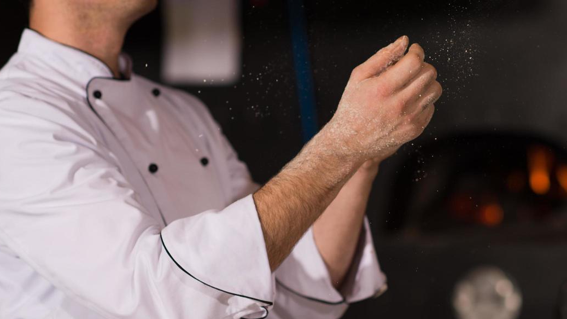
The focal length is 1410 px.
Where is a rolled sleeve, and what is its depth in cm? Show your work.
Pixel: (216, 253)
Edges: (175, 221), (274, 283)
Size in the image = sqrt((274 - 175)**2 + (283 - 221)**2) = 117 px
Physical size ~ 14.6 cm
Distance from the camera = focal length * physical size / size in the image = 1410 * 14.6 / 117 = 175.9 cm
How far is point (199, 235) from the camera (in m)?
1.765
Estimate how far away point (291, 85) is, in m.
1.987
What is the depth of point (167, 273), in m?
1.764
